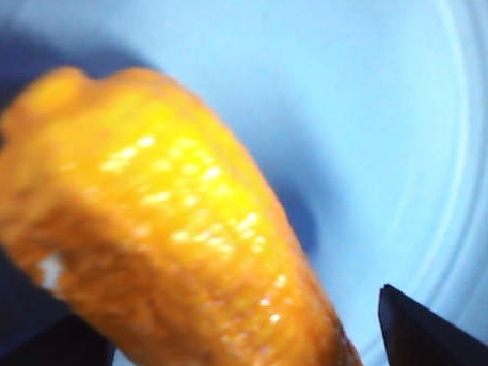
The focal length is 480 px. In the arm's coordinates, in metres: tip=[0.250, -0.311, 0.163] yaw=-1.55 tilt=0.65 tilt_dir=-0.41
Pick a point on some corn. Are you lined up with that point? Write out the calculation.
Corn: pixel (168, 248)
Spot straight below the gripper: (255, 300)
Offset right in the image ≈ -0.028 m
Offset up in the image ≈ 0.010 m
Image right, in the arm's axes = (cos(yaw), sin(yaw)) = (cos(-1.55), sin(-1.55)) = (0.021, -1.000)
Image up, in the arm's axes = (-sin(yaw), cos(yaw)) = (1.000, 0.021)
Move = offset right · image right + offset up · image up = -0.028 · (0.021, -1.000) + 0.010 · (1.000, 0.021) = (0.009, 0.028) m
Target = tip + move = (0.250, -0.311) + (0.009, 0.028) = (0.259, -0.283) m
Length of the move = √(0.009² + 0.028²) = 0.029 m
Lined up (within 0.02 m)? 0.029 ≥ 0.02, so no
